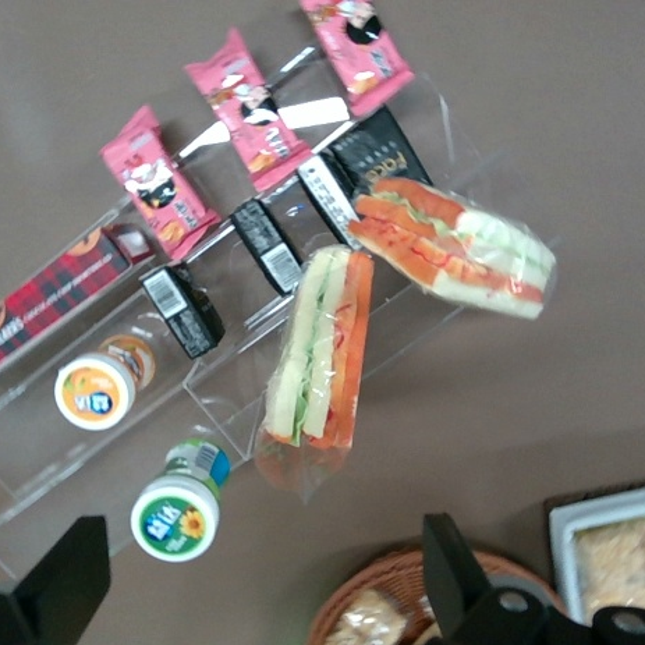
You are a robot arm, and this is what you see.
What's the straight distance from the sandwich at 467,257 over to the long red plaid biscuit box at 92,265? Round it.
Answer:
It comes to 29 cm.
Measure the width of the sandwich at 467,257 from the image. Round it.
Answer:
roughly 5 cm
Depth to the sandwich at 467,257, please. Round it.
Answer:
28 cm from the camera.
